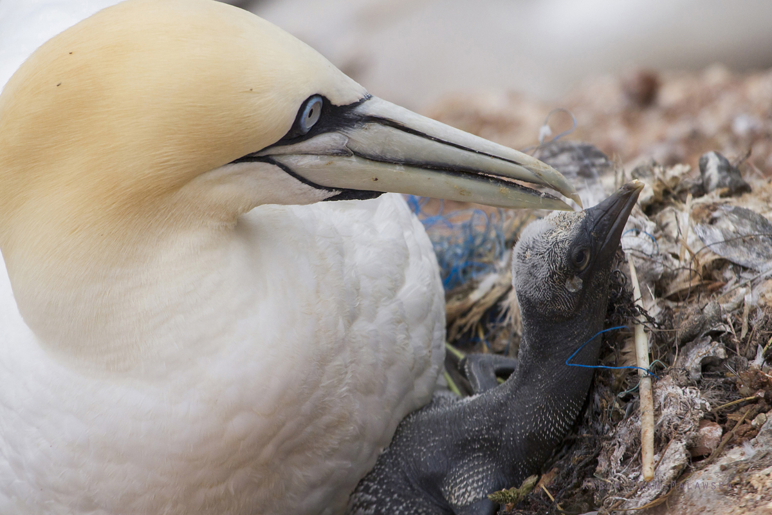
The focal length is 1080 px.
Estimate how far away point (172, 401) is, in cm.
32.0
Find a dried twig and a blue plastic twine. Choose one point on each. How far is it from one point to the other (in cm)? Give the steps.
Dried twig: pixel (643, 384), depth ≈ 36.5 cm
Blue plastic twine: pixel (601, 365), depth ≈ 39.3 cm
Offset across the image ≈ 0.9 cm
Depth offset = 39.3 - 36.5 = 2.8 cm
Straight-line distance = √(offset across the image² + depth offset²) = √(0.9² + 2.8²) = 2.9 cm
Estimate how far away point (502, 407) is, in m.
0.40
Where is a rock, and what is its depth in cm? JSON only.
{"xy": [721, 175], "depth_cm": 44.1}
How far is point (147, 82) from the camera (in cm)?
28.5
